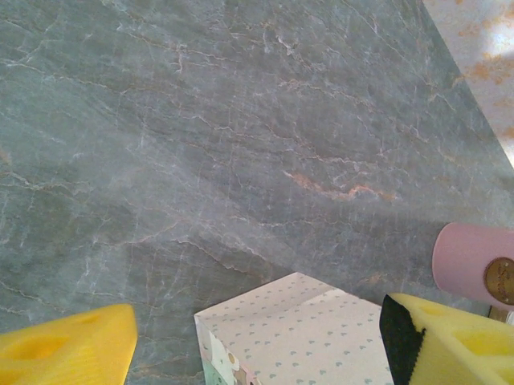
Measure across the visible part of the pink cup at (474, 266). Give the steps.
Real span ≈ 9.8 cm
Edge pixels: (471, 299), (480, 226)
Span in pixels = √((480 − 471)² + (299 − 226)²) = 74 px
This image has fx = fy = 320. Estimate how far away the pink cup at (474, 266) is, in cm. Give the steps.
Distance = focal length × real span / span in pixels = 320 × 9.8 / 74 = 42.4 cm
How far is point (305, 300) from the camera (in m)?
0.252
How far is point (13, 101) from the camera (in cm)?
18.9
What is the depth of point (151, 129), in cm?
23.3
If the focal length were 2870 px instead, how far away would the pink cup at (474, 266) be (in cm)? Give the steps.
Distance = focal length × real span / span in pixels = 2870 × 9.8 / 74 = 380.1 cm
